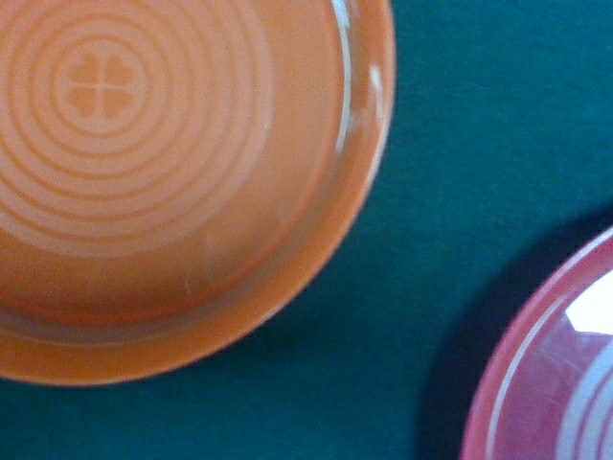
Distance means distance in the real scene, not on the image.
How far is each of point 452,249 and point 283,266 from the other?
0.06m

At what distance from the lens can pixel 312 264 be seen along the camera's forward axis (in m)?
0.17

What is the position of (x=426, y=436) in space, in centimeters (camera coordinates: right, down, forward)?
(3.9, 6.7, 19.2)

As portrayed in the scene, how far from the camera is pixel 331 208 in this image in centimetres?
18.0

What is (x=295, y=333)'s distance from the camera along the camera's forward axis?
0.630 ft

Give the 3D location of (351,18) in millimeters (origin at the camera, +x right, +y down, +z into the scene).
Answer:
(14, -68, 188)

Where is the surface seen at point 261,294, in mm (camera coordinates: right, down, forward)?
(-14, 20, 180)

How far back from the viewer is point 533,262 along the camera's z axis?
0.19 metres

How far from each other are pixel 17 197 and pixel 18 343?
0.05 m

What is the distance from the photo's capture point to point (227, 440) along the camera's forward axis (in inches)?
7.58

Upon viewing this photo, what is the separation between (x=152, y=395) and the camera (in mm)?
193

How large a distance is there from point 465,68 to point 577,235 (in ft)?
0.21

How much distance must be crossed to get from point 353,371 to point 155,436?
6.8 centimetres

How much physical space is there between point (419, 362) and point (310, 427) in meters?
0.04

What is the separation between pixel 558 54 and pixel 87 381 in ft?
0.59

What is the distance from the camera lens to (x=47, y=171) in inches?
7.54

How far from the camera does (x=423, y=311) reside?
19.2 centimetres

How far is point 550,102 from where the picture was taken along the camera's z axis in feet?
0.62
